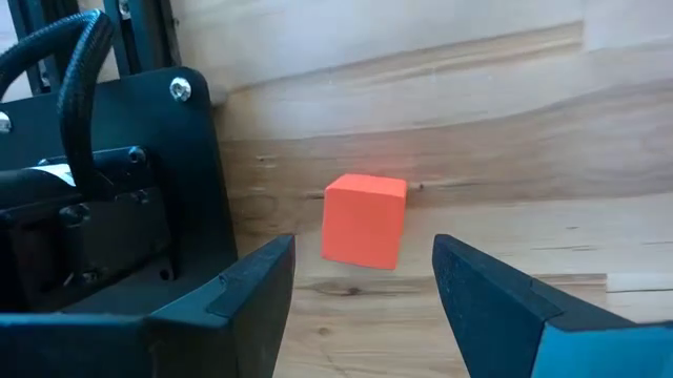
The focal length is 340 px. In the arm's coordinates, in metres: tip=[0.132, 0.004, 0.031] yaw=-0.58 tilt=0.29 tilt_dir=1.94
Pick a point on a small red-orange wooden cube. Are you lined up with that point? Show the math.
Small red-orange wooden cube: at (363, 216)
Where the gripper would land: (377, 235)
Error right in the picture ≈ -0.006 m
Error up in the picture ≈ 0.007 m
Picture right, in the arm's axes = (cos(yaw), sin(yaw)) = (cos(-0.58), sin(-0.58)) = (0.836, -0.548)
Picture up, in the arm's axes = (-sin(yaw), cos(yaw)) = (0.548, 0.836)
Move = error right * picture right + error up * picture up = -0.006 * (0.836, -0.548) + 0.007 * (0.548, 0.836) = (-0.001, 0.009) m
Goal = tip + move = (0.132, 0.004) + (-0.001, 0.009) = (0.131, 0.013) m
Distance to move = sqrt((-0.001)^2 + 0.009^2) = 0.009 m
Lined up (within 0.02 m)? 0.009 < 0.02, so yes
